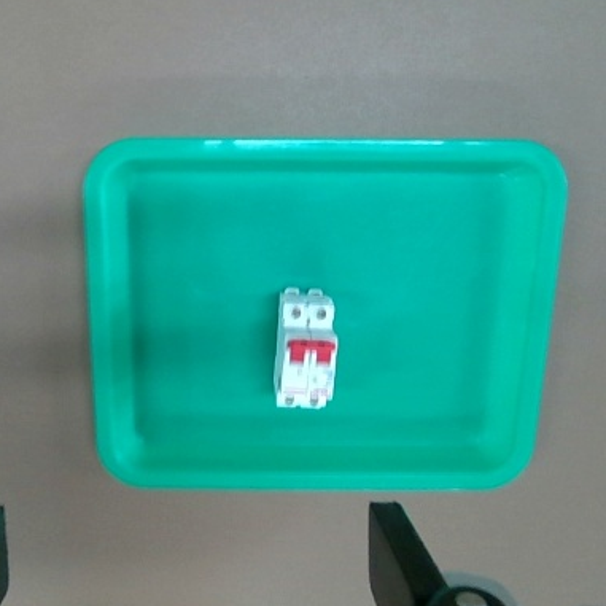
In the photo, the breaker seen at x=307, y=342 appears, relative to the green tray seen at x=431, y=239, more to the left.
The answer for where the green tray seen at x=431, y=239 is vertically in the image relative to the breaker seen at x=307, y=342 is up.
